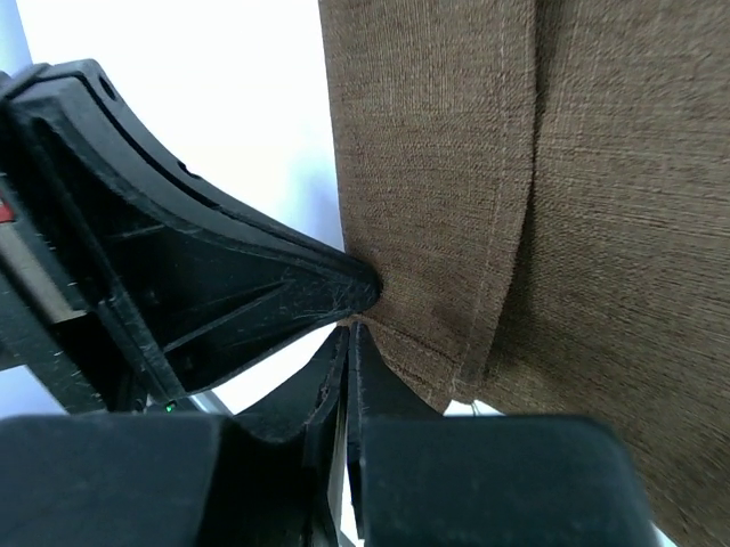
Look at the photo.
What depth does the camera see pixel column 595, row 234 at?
Its depth is about 11.1 cm.

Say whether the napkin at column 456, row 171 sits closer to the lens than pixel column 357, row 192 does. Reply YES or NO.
YES

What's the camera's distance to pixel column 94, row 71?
It's roughly 11.3 cm from the lens.

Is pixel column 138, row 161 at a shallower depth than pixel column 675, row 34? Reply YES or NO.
NO

